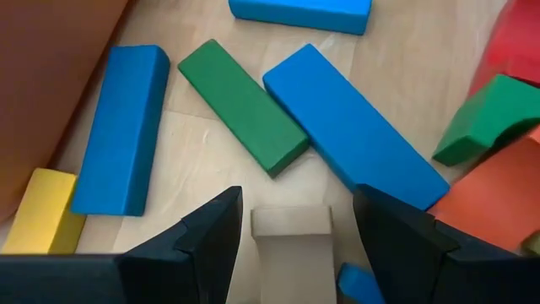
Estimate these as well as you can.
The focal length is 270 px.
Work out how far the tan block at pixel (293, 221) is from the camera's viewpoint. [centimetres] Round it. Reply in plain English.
It's about 11cm away.
